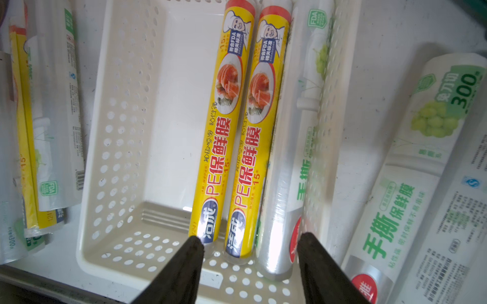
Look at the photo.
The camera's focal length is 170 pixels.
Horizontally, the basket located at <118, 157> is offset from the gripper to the left.
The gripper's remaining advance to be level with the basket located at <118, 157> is 0.12 m.
